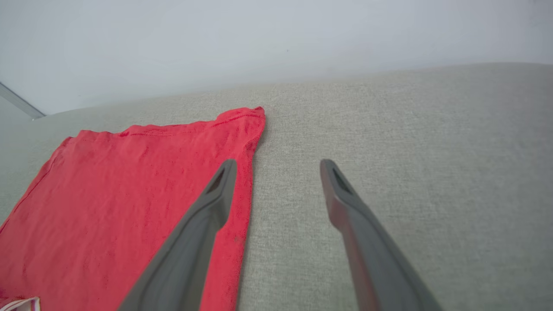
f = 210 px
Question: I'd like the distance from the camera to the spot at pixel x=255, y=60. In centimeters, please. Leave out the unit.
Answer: 47.3

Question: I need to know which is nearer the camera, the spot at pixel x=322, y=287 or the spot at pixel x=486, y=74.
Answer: spot at pixel x=322, y=287

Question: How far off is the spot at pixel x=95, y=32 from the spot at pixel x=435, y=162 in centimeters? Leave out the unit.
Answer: 68.5

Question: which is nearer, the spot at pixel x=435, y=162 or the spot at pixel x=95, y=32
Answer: spot at pixel x=435, y=162

